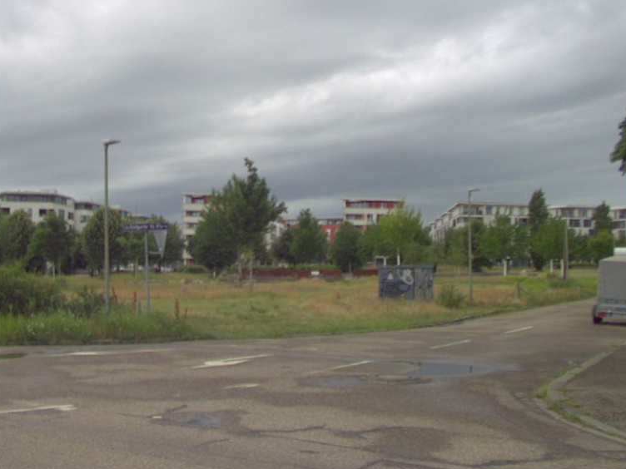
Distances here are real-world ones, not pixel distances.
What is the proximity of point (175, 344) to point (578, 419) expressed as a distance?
12048 millimetres

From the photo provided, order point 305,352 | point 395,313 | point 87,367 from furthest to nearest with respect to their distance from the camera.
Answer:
point 395,313
point 305,352
point 87,367

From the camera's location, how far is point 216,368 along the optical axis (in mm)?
14006

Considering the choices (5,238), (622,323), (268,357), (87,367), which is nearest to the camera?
(87,367)

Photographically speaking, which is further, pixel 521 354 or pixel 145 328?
pixel 145 328

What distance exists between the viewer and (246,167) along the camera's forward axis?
41.9 meters

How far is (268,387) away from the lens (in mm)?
11707

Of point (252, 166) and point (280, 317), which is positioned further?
point (252, 166)

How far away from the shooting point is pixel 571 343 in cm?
2068

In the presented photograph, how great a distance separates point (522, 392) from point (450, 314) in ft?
69.6

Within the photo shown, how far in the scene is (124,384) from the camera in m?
11.8

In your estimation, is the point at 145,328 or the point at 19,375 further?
the point at 145,328

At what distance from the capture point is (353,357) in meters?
16.2

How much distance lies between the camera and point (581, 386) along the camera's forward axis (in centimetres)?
1151

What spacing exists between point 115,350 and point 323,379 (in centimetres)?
707

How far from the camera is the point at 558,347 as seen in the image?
756 inches

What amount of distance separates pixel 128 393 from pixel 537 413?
496cm

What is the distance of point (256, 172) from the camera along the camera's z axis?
4205 centimetres

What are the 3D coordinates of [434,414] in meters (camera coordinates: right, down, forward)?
(1.31, 1.98, 9.82)

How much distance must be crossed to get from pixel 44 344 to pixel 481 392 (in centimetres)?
1203

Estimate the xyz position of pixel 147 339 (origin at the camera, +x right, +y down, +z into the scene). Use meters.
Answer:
(-4.21, 2.63, 20.90)

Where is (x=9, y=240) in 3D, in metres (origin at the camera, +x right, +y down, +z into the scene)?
(-9.10, 0.14, 23.88)

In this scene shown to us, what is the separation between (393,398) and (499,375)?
3315mm
